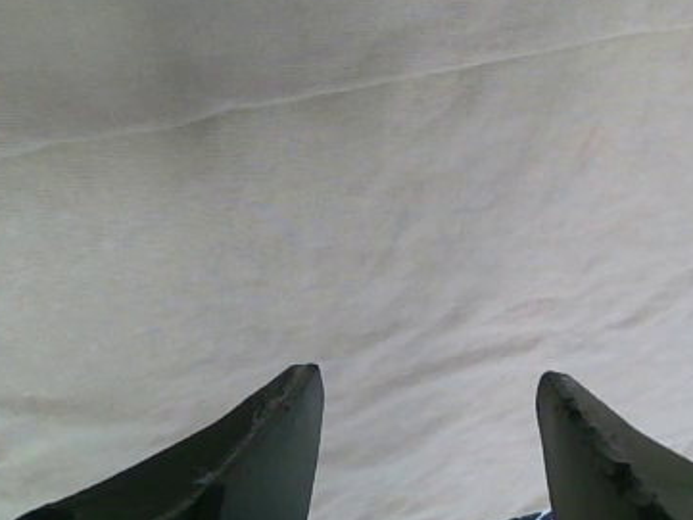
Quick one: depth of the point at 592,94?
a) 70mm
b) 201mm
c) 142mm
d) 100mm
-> b
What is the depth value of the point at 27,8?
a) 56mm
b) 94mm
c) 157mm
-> c
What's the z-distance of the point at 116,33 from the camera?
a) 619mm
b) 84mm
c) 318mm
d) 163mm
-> d
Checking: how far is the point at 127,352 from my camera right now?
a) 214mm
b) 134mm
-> a
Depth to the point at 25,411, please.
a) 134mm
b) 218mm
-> b
